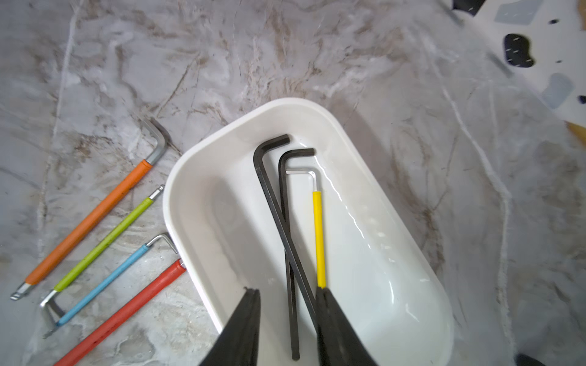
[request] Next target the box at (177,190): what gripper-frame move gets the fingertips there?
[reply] About 0.095 m left, 0.005 m up and 0.089 m forward.
